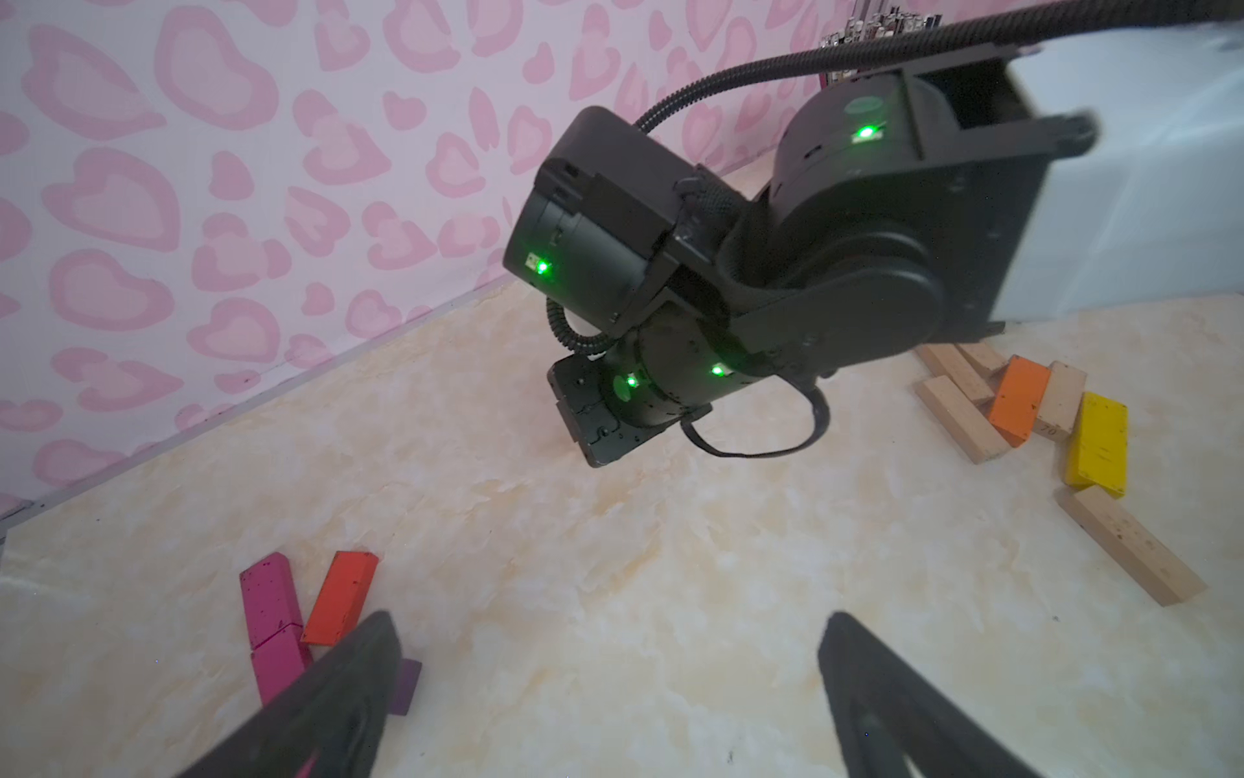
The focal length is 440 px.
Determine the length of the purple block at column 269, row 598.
Maybe 0.06 m.
